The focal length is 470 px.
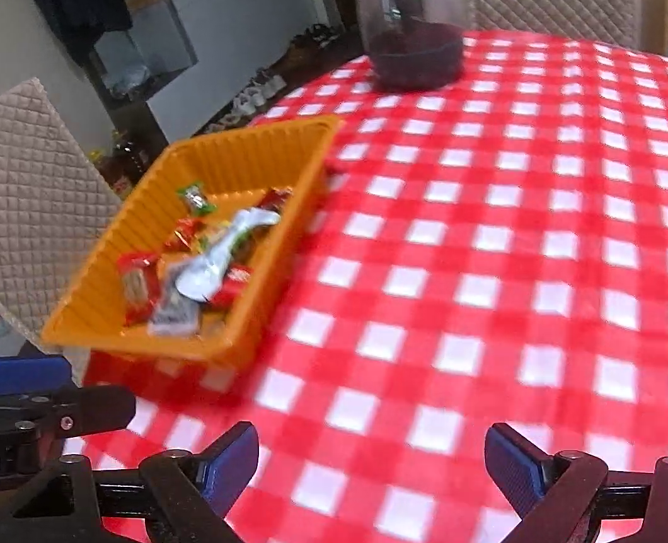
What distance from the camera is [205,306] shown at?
1.309 feet

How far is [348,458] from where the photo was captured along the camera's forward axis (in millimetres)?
274

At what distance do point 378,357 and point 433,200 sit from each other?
166mm

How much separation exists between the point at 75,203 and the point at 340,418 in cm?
99.6

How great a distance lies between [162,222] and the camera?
1.590 ft

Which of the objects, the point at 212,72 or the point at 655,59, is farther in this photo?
the point at 212,72

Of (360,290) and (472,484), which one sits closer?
(472,484)

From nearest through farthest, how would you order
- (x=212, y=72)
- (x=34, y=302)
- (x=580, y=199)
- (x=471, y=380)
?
(x=471, y=380)
(x=580, y=199)
(x=34, y=302)
(x=212, y=72)

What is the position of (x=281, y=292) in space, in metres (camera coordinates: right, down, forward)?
(-0.043, 0.017, 0.385)

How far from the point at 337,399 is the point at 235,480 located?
20.7cm

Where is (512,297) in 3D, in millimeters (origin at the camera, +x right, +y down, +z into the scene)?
(127, 17, 318)

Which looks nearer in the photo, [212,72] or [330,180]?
[330,180]

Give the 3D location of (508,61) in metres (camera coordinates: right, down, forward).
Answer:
(0.236, -0.301, 0.584)

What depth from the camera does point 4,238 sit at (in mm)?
862

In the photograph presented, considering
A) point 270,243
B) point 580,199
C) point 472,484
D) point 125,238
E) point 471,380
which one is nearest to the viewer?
point 472,484

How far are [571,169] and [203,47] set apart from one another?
235.2 cm

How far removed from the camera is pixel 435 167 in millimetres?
449

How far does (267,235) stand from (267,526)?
26.7cm

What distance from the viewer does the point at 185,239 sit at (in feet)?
1.538

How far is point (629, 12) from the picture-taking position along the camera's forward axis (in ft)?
2.875

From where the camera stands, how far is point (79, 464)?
7.8 centimetres

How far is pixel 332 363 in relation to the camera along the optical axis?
32.7 cm

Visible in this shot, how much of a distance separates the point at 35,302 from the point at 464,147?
96.2 centimetres
